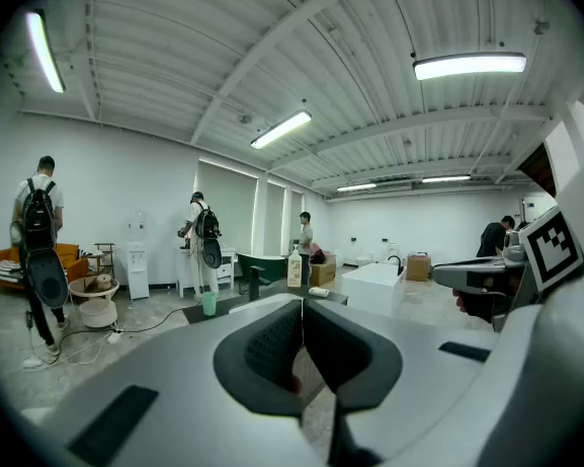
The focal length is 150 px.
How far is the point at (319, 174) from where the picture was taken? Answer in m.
About 4.545 m.
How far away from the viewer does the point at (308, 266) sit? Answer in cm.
About 315.3 cm.
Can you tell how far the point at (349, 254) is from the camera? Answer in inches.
About 226.1 in.
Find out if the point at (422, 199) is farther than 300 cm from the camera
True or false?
True.
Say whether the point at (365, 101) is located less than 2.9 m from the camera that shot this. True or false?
True.
